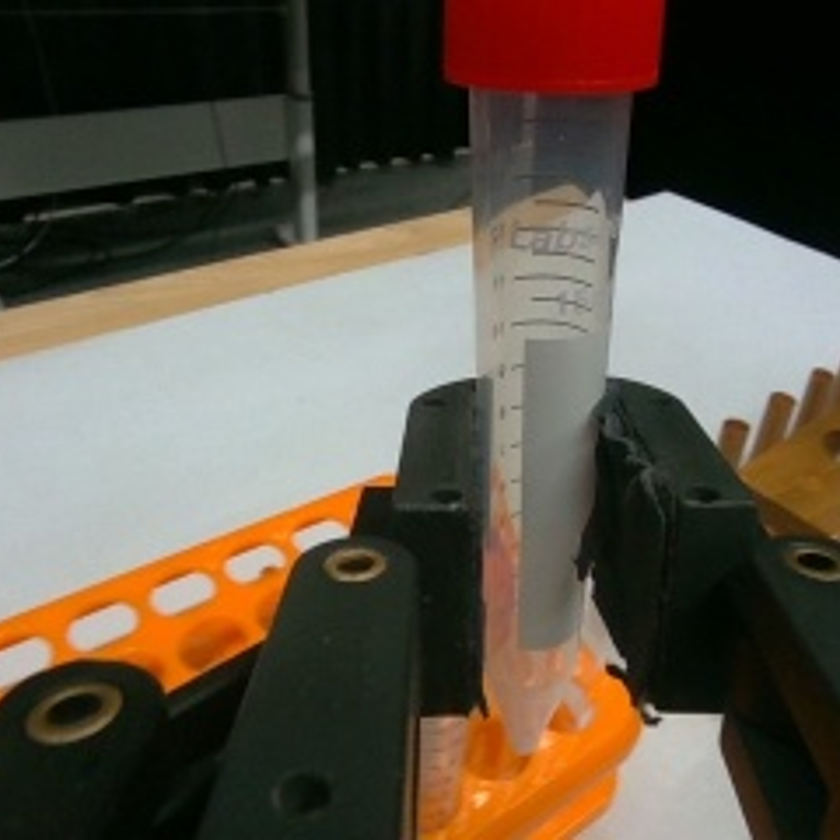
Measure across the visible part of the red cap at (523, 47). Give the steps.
Real span ≈ 2.0 cm
Endpoints: (446, 47), (659, 47)
Span in the image = 659 - 446 = 213 px
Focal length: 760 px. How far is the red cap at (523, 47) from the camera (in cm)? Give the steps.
Depth = focal length · real span / span in the image = 760 · 2.0 / 213 = 7.1 cm
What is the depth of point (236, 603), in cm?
21.8
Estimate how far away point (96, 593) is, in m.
0.22
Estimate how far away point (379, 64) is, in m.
2.35
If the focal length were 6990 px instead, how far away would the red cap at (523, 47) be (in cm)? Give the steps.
Depth = focal length · real span / span in the image = 6990 · 2.0 / 213 = 65.6 cm
